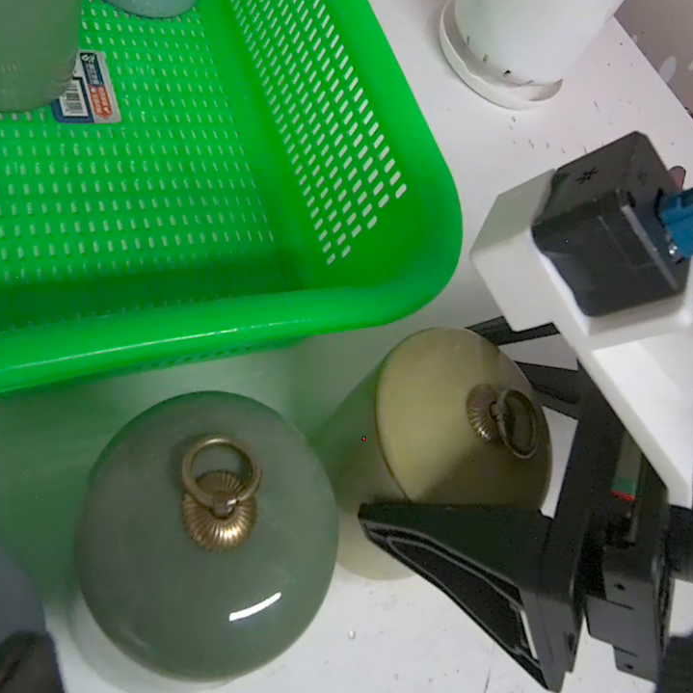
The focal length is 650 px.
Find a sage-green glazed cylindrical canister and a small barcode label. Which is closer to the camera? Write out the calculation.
Sage-green glazed cylindrical canister: pixel (210, 582), depth ≈ 18.1 cm
Small barcode label: pixel (85, 93), depth ≈ 36.2 cm
Comparison: 18.1 < 36.2
Answer: sage-green glazed cylindrical canister
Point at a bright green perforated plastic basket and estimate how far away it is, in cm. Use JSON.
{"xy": [49, 361], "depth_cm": 18.8}
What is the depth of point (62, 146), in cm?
34.2
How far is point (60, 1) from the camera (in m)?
0.302
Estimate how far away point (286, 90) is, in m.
0.385
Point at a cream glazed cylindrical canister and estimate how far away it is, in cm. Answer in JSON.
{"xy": [452, 422], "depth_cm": 24.0}
